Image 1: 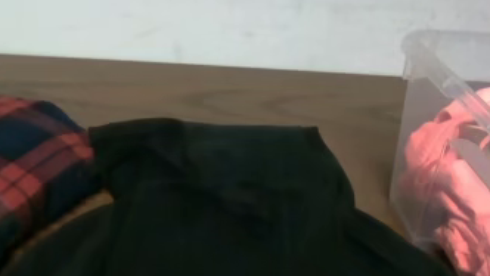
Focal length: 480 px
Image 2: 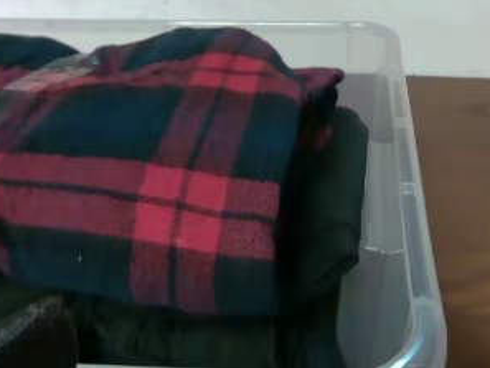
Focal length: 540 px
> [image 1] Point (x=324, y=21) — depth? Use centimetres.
56.9
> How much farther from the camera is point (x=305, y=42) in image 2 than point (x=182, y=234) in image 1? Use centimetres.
4.4
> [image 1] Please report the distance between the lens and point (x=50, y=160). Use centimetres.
33.1
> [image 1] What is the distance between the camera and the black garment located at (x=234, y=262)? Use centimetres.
27.3
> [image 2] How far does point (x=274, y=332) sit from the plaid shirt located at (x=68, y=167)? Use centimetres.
9.1
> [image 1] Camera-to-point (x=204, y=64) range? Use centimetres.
59.4
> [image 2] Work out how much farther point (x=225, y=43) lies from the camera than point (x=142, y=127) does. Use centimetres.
4.5
